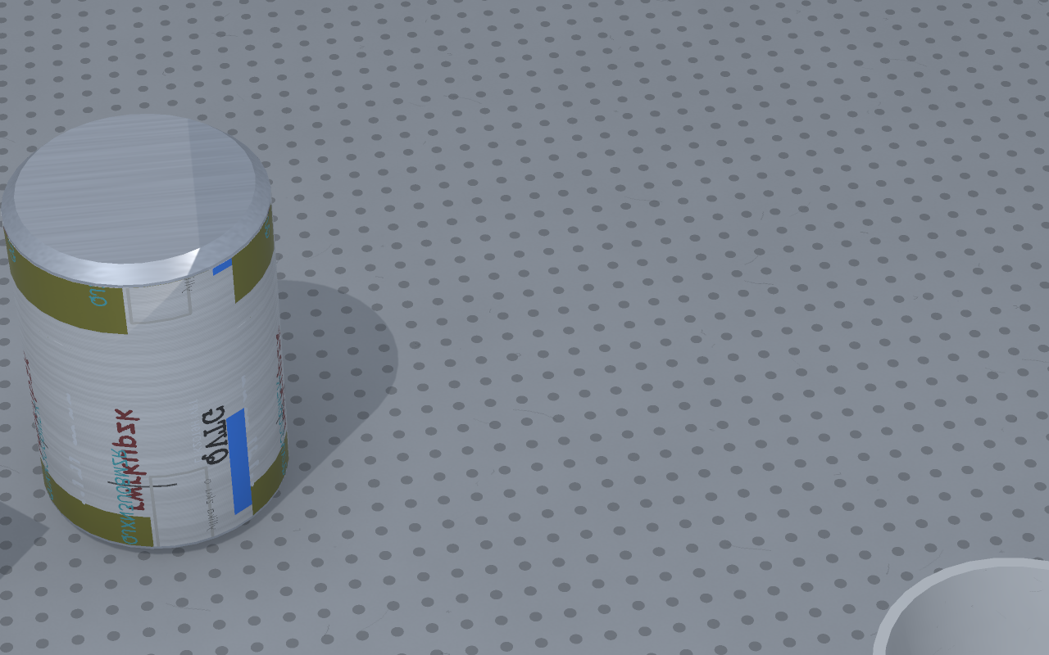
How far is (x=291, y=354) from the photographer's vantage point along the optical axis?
32.02 inches

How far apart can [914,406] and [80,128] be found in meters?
0.272

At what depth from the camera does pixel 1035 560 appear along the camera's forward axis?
64.2 cm

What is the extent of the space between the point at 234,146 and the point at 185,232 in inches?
1.56

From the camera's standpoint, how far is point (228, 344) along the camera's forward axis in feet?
2.311

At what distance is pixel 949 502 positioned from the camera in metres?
0.768

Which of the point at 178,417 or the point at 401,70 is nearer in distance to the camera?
the point at 178,417

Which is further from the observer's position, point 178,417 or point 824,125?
point 824,125

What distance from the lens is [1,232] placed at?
2.811ft

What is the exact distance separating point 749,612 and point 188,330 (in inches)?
7.12

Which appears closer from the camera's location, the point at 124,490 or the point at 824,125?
the point at 124,490

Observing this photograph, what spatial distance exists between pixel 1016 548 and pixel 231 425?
234 millimetres

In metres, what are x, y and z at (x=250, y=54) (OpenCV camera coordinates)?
(-0.100, -0.100, 0.934)

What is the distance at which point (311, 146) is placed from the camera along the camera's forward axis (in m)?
0.894

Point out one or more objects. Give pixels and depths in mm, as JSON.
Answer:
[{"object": "can", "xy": [150, 327], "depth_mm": 687}]

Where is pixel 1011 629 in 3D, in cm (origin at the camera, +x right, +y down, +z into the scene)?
(12.4, 7.7, 65.1)

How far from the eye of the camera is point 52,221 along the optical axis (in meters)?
0.689

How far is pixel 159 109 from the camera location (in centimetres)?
90.9
